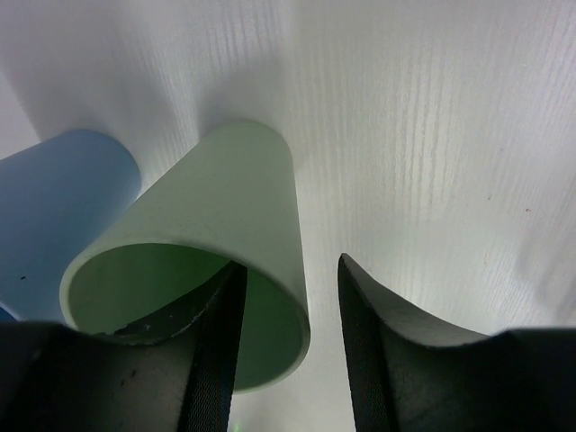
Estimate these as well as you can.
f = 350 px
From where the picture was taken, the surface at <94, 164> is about 19.3 centimeters away.
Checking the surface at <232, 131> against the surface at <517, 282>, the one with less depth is the surface at <232, 131>.
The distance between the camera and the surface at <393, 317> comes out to 8.2 centimeters.
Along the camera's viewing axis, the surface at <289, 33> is 18.1 centimeters out.
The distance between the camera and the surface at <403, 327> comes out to 7.4 centimeters.
